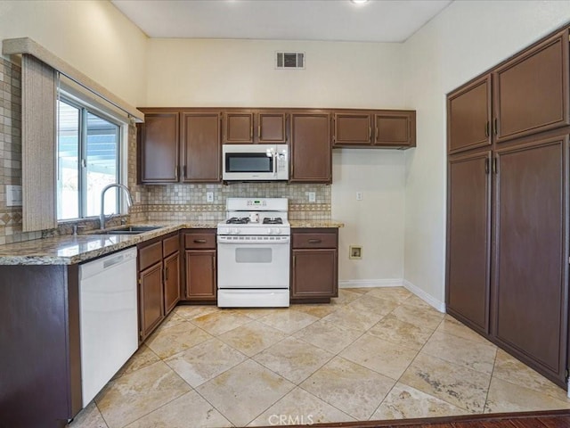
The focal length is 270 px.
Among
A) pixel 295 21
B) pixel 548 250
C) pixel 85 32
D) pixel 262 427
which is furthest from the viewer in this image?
pixel 295 21

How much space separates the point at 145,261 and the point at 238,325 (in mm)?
1000

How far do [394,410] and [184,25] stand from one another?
3954 millimetres

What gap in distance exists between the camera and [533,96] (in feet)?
5.96

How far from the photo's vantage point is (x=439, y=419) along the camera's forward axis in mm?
1421

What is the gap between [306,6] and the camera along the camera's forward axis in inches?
108

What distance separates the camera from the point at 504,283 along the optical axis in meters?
2.08

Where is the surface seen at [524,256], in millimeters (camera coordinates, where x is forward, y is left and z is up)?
(1916, -1693, -300)

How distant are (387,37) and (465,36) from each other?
1093 millimetres

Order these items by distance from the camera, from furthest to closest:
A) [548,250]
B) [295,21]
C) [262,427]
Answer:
[295,21]
[548,250]
[262,427]

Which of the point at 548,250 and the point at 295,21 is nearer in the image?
the point at 548,250

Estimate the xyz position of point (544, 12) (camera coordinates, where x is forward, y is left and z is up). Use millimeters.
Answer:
(1747, -1676, 1297)

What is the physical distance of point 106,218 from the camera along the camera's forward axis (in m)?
2.58

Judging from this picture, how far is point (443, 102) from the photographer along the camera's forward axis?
109 inches

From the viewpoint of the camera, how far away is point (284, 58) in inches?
132

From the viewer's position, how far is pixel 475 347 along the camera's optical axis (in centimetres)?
213

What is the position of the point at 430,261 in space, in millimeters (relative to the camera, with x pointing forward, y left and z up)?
(2990, -1609, -526)

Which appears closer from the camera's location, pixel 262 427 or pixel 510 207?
pixel 262 427

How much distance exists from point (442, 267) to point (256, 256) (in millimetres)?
1925

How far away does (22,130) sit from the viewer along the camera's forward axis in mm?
1637

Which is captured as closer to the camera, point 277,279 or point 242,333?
point 242,333

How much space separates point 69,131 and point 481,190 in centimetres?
348

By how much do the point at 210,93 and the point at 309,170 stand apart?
5.17 ft
